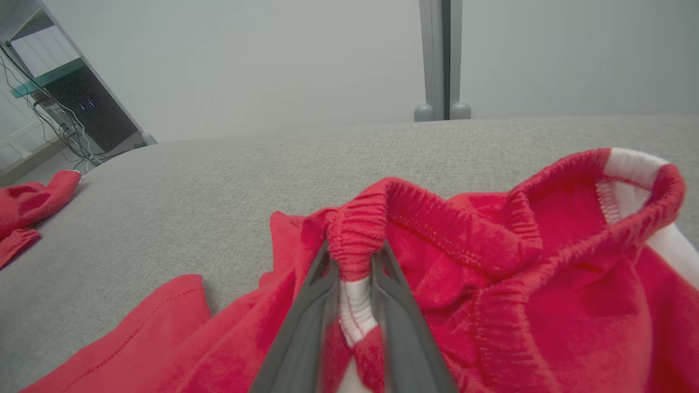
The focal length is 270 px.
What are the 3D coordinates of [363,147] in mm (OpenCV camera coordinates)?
(14, -66, 248)

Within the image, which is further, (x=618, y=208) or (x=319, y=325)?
(x=618, y=208)

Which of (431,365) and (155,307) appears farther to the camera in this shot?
(155,307)

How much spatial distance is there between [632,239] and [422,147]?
15.4 centimetres

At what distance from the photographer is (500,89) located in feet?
1.609

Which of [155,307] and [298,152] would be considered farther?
[298,152]

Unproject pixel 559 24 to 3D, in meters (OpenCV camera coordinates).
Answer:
(0.322, -0.298, 0.393)

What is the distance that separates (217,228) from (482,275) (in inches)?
7.27

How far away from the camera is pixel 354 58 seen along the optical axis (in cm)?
54.1

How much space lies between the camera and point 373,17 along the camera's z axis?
47.7cm

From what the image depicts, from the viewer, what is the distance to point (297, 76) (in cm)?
61.0

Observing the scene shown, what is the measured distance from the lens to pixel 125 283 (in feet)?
0.616

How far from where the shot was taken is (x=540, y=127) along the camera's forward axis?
0.704ft

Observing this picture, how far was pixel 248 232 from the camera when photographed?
19.2cm

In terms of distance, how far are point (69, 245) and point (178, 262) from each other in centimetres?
16.7

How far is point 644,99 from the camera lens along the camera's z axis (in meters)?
0.417

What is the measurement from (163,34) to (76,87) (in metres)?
1.427

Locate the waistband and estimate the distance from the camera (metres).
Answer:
(357,240), 0.087 metres
